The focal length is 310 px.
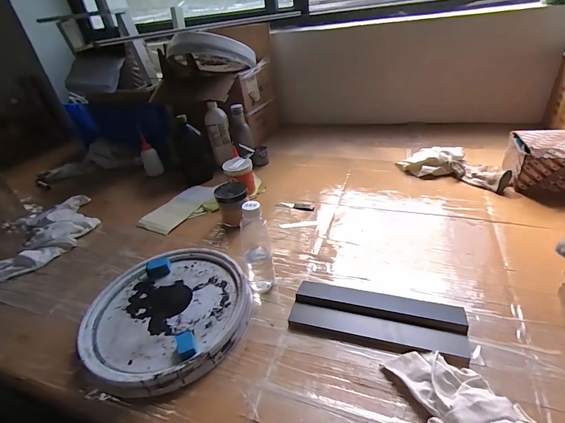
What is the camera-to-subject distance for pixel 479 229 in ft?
2.30

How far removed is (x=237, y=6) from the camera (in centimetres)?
135.5

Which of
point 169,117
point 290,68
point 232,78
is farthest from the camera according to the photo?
point 290,68

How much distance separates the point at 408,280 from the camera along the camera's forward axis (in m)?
0.62

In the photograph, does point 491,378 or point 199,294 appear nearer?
point 491,378

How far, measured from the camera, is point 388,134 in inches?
51.18

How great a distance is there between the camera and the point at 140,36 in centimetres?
116.7

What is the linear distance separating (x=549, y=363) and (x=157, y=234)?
0.81 meters

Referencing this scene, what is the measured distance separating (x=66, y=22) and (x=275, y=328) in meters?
1.41

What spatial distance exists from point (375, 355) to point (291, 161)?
775 millimetres

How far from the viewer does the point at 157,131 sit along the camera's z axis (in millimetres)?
1160

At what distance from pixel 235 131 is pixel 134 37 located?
48.5 cm

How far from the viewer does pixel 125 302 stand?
2.030 feet

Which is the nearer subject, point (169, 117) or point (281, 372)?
point (281, 372)

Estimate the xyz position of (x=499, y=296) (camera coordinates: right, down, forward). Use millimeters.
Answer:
(389, 153, 550)

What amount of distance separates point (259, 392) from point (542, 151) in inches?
32.29

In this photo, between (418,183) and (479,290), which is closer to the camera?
(479,290)

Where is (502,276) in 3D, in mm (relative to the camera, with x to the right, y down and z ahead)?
(423, 125, 587)

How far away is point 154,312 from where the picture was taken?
59.1 centimetres

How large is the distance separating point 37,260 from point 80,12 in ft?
4.67

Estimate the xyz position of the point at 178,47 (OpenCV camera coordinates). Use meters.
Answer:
(-0.349, -0.553, 1.071)

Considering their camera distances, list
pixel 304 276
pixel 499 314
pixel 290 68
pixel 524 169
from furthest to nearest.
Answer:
1. pixel 290 68
2. pixel 524 169
3. pixel 304 276
4. pixel 499 314

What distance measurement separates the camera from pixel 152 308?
1.964ft
